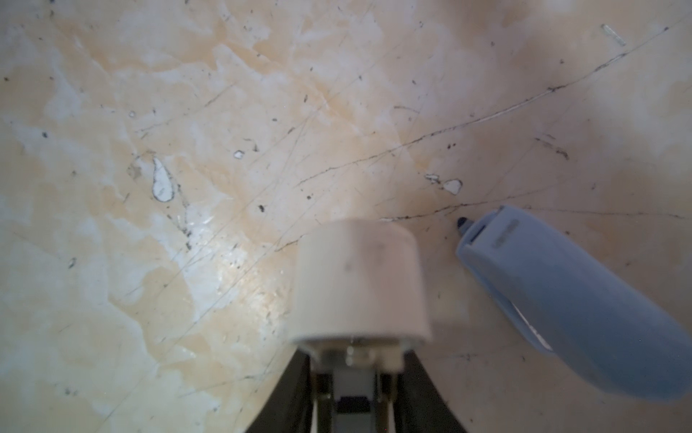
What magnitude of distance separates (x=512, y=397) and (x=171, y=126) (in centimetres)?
17.5

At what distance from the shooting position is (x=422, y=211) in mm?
100

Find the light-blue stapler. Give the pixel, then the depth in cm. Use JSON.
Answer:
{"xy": [576, 300], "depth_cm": 6.7}

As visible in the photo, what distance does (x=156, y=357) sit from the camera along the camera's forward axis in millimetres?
98

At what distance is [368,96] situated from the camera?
0.100 m

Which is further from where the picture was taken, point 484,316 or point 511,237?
point 484,316

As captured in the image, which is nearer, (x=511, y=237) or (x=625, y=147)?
(x=511, y=237)

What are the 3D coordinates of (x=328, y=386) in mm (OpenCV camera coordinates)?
(-7, 53, 79)

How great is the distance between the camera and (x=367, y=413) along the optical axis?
0.079m

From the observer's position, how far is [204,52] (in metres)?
0.099

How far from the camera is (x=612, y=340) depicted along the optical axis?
0.064 m

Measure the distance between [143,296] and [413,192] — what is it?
0.117 m

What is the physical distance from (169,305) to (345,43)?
12.4cm

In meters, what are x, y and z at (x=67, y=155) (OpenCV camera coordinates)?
(-0.115, -0.021, 0.098)

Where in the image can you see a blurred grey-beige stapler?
[359, 277]

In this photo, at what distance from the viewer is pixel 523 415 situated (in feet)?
0.330

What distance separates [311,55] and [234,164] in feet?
0.173

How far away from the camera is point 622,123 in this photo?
0.102 m
